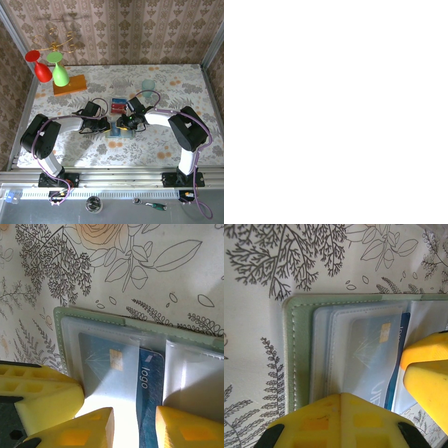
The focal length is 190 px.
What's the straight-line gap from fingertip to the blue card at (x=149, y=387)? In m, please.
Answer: 0.015 m.
